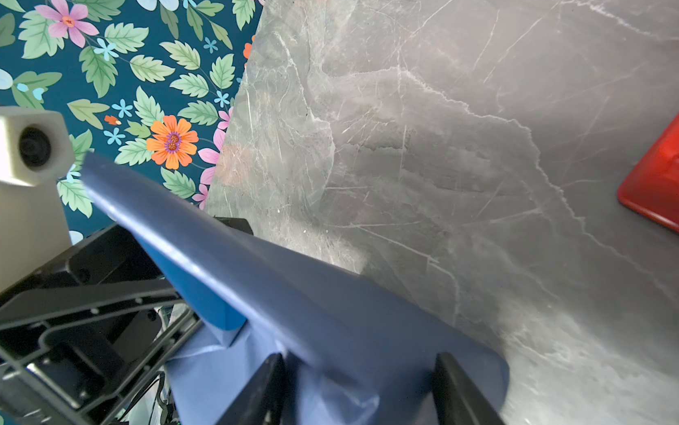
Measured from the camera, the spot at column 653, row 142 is 126mm away.
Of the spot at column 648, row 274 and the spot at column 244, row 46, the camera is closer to the spot at column 648, row 274.
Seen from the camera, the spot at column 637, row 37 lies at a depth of 138mm.
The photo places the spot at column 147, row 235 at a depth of 84mm.
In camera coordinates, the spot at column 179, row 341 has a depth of 143mm.
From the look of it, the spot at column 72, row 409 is 136mm from the camera.
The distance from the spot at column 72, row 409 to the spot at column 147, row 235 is 116mm.
